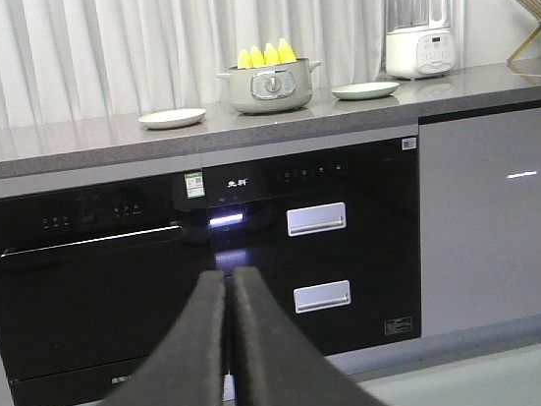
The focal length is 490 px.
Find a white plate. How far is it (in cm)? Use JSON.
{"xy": [180, 121], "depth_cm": 132.3}
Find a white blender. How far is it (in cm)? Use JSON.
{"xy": [419, 38], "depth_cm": 167.2}
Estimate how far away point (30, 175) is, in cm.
119.3
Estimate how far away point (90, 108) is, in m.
1.79
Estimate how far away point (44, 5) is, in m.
1.70
